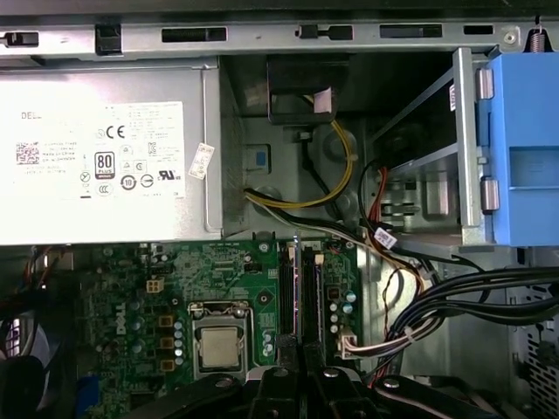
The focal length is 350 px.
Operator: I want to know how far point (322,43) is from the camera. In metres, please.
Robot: 0.15m
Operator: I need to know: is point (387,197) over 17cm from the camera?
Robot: Yes
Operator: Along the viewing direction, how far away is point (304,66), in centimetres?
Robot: 15cm
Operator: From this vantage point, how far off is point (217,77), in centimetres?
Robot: 15cm
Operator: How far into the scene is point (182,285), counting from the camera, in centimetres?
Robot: 29cm
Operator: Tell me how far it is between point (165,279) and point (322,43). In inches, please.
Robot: 9in
